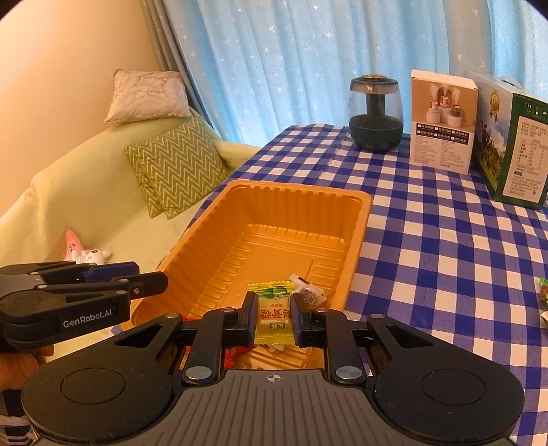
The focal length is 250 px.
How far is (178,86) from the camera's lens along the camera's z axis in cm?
112.2

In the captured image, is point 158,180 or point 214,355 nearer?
point 214,355

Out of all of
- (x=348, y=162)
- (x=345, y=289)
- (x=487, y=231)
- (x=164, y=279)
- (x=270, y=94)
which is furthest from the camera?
(x=270, y=94)

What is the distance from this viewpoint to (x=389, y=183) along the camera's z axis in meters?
0.424

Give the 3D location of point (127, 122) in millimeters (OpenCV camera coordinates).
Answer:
(-725, -566, 1029)

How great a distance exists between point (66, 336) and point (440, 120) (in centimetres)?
57.0

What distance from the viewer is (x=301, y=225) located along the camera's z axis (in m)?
0.371

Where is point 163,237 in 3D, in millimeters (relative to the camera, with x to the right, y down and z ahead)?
(-462, 0, 1011)

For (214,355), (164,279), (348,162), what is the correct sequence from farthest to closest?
(348,162)
(164,279)
(214,355)

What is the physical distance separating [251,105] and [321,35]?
1.744 ft

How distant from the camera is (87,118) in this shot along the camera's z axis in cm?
100.9

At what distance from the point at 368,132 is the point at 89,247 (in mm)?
1267

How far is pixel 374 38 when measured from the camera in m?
0.539

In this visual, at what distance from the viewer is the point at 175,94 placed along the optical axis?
109.3 centimetres

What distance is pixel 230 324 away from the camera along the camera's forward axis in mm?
92

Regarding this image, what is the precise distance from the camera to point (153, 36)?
1.042 metres

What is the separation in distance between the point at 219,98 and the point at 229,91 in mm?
119

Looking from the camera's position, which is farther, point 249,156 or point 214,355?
point 249,156

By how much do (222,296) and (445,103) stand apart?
49.4 centimetres

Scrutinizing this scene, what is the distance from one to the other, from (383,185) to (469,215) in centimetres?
16.5

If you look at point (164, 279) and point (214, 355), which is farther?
point (164, 279)

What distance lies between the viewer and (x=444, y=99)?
0.336 m

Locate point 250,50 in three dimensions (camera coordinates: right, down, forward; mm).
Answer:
(-100, -792, 878)
